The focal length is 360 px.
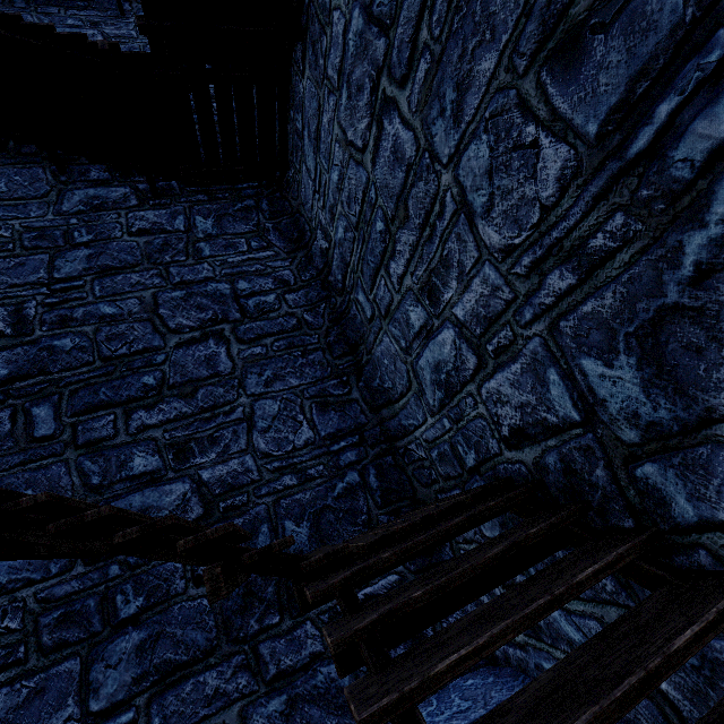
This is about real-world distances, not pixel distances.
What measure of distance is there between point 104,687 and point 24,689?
66cm

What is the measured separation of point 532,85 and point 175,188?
6.26 m

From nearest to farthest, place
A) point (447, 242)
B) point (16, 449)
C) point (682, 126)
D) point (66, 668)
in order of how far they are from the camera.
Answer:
point (682, 126) < point (447, 242) < point (66, 668) < point (16, 449)

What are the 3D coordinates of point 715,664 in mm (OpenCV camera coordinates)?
(1757, 1504, 1799)

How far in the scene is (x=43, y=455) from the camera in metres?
4.10

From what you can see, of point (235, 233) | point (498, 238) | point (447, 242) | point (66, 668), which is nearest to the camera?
point (498, 238)

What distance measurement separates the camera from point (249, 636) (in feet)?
12.2

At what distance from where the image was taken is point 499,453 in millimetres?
2949

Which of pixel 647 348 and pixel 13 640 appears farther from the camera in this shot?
pixel 13 640

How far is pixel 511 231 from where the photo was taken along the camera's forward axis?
2264 millimetres

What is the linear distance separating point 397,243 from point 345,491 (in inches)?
119

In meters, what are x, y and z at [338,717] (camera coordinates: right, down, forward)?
(-0.23, 3.51, 3.57)

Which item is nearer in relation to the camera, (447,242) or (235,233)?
(447,242)

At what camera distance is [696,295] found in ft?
4.89

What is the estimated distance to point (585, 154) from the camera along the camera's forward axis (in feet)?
5.73

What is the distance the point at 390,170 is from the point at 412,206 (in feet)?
1.56

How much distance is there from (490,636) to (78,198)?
7664 mm

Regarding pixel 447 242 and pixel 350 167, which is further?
pixel 350 167

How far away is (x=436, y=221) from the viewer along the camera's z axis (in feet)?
9.62

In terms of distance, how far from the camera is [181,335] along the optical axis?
5.09m

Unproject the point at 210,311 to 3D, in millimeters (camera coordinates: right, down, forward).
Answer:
(-2231, -744, 5348)

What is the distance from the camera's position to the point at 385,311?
4238 mm

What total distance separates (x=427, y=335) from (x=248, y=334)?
291 cm
